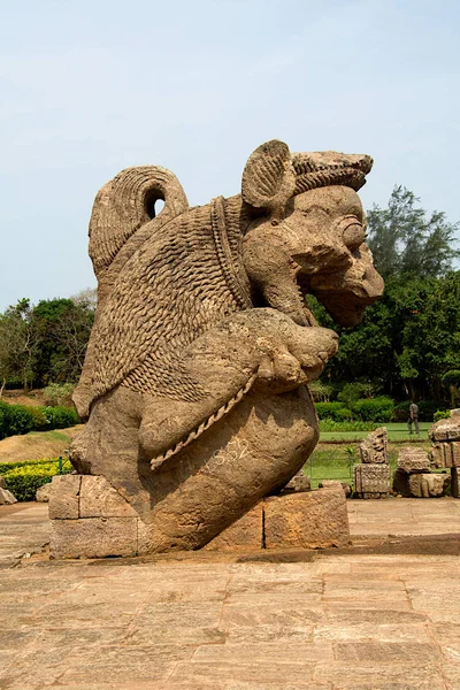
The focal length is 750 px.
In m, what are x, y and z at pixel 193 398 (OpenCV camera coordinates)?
(-0.25, 0.37, 5.27)

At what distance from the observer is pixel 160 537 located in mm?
5422

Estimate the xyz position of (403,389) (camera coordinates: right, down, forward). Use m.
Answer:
(8.82, 2.26, 38.38)

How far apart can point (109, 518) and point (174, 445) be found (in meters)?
0.75

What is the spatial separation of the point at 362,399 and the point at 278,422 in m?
28.0

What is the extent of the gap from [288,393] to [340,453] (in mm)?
12092

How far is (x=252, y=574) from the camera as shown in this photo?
4.60 metres

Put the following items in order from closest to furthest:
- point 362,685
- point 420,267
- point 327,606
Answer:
1. point 362,685
2. point 327,606
3. point 420,267

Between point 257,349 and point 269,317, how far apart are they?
0.26 metres

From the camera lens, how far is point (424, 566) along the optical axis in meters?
4.64

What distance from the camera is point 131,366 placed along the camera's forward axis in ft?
18.1

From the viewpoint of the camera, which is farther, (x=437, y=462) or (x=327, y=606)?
(x=437, y=462)

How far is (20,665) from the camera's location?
10.4 feet

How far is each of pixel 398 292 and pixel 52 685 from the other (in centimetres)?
3481

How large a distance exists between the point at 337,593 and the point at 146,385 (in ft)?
6.88

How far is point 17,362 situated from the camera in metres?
41.1

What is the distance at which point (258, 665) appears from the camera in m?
3.06

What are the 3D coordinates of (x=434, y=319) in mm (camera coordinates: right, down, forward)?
(9138, -1158, 33719)

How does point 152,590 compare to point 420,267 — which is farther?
point 420,267

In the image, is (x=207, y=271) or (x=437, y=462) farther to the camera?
(x=437, y=462)

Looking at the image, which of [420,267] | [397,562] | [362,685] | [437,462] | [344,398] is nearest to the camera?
[362,685]

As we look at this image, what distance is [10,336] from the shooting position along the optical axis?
1617 inches

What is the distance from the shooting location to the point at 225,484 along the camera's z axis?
535 centimetres
